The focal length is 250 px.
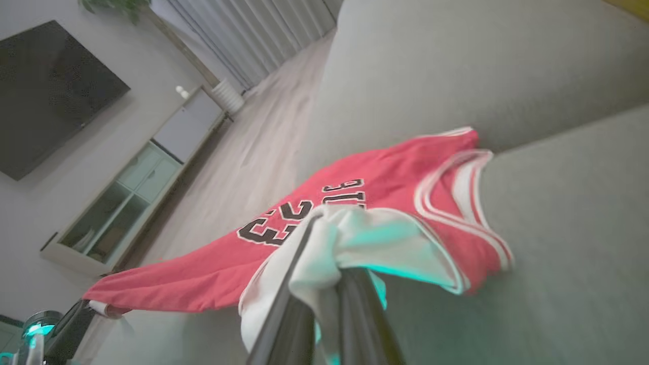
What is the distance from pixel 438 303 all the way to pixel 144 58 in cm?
335.4

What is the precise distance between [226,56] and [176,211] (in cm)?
244.1

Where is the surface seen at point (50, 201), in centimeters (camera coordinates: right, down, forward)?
(-187.7, -0.9, 161.5)

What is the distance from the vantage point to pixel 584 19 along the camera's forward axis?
0.942 ft

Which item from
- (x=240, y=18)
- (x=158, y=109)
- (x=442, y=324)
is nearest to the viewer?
(x=442, y=324)

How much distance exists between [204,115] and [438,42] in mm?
2665

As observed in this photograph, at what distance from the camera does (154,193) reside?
76.94 inches

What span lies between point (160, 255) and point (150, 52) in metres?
2.23

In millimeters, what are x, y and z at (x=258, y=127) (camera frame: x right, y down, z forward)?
(-566, -641, 2124)

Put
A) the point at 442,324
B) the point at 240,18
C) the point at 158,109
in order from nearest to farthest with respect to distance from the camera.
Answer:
1. the point at 442,324
2. the point at 158,109
3. the point at 240,18

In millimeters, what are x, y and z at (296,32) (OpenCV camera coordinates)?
(-352, -2115, 3065)

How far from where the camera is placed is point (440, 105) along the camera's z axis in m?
0.34

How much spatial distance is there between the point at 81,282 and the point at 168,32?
2630 mm

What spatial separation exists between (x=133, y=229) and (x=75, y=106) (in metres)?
1.05

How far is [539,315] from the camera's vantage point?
5.11 inches

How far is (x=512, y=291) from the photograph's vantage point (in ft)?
0.47

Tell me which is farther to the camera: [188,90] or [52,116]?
[188,90]

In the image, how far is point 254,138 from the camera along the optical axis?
6.593ft

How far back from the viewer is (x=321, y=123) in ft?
1.69

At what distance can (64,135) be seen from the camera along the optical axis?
5.662 feet

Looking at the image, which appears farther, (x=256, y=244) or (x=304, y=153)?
(x=304, y=153)

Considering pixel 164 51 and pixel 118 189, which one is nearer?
pixel 118 189

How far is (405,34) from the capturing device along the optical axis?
0.51 m
